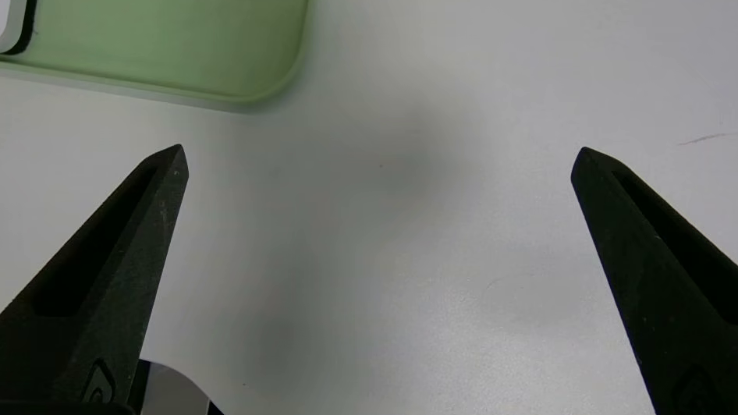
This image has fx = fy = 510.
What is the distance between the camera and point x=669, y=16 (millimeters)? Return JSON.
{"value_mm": 251}
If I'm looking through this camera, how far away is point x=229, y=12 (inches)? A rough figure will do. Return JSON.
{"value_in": 10}
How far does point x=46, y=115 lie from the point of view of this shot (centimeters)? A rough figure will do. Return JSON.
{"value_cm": 27}
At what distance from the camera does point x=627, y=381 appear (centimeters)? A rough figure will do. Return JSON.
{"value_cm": 25}
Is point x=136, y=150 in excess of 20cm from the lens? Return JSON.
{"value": true}
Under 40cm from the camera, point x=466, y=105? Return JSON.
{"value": true}
